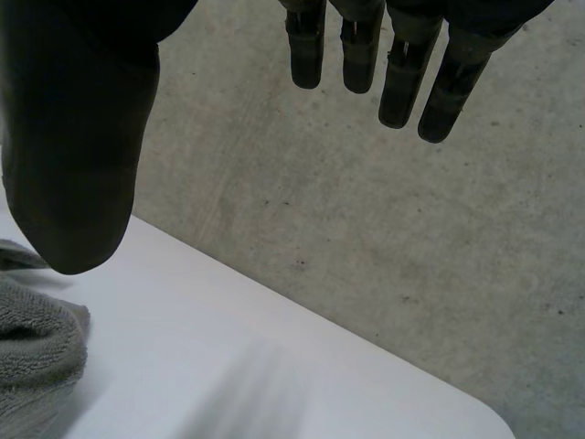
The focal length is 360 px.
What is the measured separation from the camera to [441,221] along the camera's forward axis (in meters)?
0.628

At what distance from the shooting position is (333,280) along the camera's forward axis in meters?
0.684

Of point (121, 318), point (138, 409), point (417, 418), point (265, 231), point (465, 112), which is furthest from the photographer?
point (265, 231)

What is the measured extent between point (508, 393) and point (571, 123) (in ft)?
1.558

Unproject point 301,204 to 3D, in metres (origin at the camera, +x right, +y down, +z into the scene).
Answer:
(0.022, -0.023, 0.680)

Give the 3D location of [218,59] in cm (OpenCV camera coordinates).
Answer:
(-13.3, -29.7, 68.0)

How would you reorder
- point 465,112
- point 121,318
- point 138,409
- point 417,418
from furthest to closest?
point 465,112 → point 417,418 → point 121,318 → point 138,409

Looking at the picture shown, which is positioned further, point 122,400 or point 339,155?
point 339,155

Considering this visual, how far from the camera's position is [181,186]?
2.393 feet

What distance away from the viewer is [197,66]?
0.691m

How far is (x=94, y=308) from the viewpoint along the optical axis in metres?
0.425

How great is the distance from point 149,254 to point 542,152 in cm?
67.5

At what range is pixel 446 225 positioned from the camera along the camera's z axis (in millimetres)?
627

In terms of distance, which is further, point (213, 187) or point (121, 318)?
point (213, 187)

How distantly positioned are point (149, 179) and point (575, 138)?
766mm

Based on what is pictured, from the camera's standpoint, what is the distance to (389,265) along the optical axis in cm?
65.8

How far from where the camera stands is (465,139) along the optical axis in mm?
603

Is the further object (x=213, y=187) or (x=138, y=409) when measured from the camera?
(x=213, y=187)

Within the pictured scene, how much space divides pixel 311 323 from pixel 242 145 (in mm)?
354

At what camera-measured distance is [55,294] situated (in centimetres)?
41.7

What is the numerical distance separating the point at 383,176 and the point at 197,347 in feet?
1.358

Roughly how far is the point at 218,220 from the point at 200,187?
0.077 metres

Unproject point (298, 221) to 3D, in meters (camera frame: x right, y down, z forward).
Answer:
(0.017, 0.010, 0.685)
